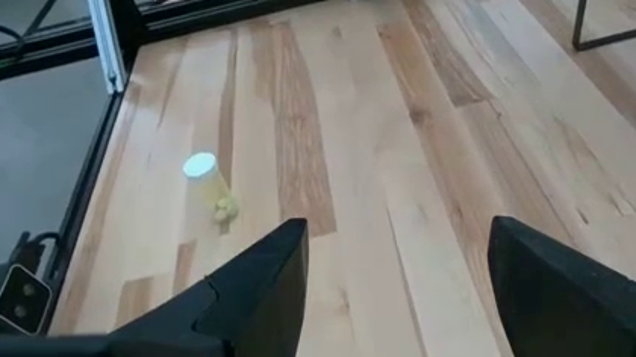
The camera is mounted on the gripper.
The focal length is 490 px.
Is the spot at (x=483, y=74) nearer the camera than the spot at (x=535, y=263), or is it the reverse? The spot at (x=535, y=263).
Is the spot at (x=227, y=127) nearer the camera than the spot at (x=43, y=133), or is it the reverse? The spot at (x=227, y=127).
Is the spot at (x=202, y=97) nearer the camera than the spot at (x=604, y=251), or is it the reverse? The spot at (x=604, y=251).
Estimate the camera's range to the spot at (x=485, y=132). Approximately 17.1 in.
